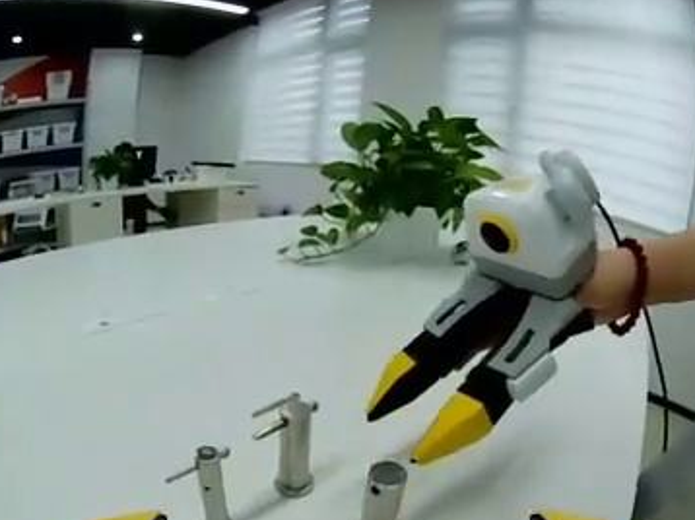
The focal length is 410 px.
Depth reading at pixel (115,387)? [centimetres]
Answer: 33.7 cm.
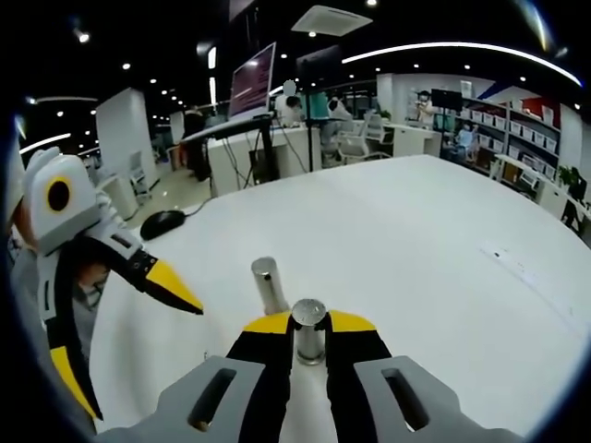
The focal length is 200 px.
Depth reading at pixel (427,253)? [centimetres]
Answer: 22.7 cm.
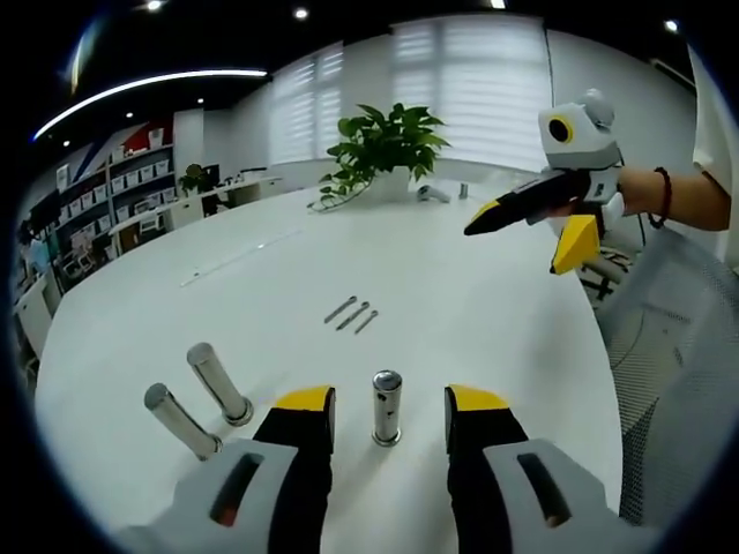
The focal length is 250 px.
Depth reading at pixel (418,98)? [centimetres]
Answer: 198.2 cm.
